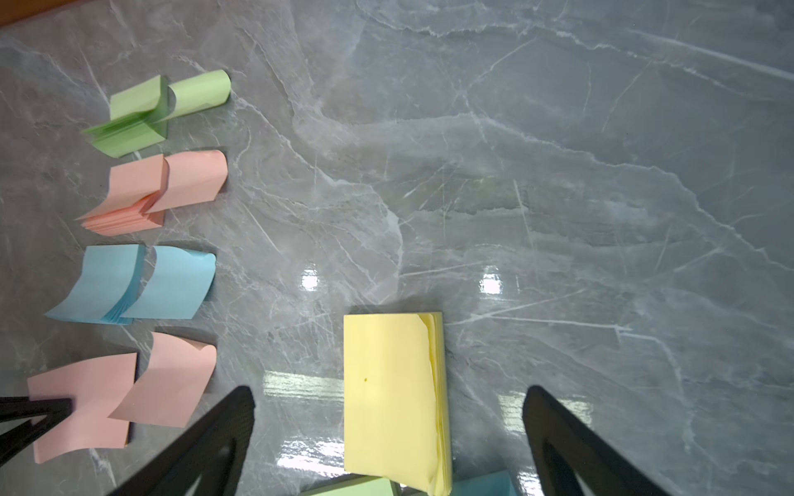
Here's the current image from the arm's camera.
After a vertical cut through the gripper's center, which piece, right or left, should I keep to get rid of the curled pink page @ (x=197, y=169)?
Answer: Right.
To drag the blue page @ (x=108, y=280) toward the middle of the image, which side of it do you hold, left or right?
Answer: Right.
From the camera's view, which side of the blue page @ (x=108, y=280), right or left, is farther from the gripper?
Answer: Left.
